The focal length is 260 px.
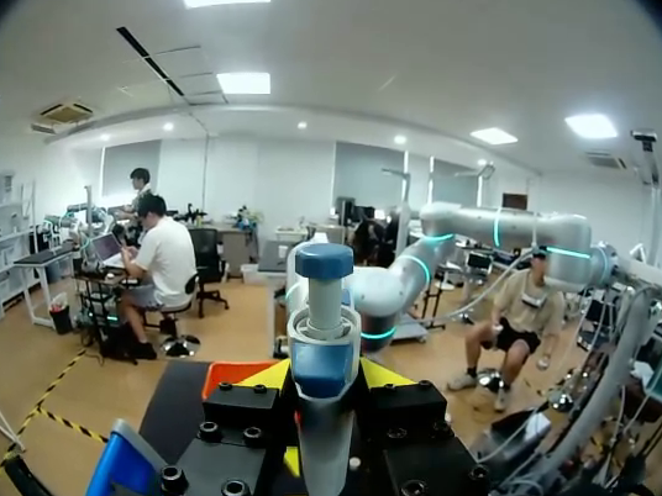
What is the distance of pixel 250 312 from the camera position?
2.75m

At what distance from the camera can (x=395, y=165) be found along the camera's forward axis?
5.70 metres

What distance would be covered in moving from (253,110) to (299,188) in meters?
2.14

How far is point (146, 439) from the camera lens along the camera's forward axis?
0.35m

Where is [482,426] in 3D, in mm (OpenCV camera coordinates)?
(1012, 1146, 1208)

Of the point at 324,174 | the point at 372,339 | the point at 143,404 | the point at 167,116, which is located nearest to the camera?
the point at 372,339

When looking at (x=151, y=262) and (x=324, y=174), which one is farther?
(x=324, y=174)

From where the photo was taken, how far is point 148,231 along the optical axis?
4.888 ft

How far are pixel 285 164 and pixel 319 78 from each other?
2.68m

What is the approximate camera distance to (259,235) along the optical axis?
5105 millimetres

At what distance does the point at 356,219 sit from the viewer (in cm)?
526.2

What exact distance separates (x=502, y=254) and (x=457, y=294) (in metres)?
1.12

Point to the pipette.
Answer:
(325, 312)

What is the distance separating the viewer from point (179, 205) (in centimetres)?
461.5

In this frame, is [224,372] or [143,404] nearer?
[224,372]

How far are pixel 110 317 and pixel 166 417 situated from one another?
2165 mm

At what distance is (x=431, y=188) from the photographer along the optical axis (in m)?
5.89

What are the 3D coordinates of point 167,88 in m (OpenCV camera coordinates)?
(-1.922, -1.962, 2.253)
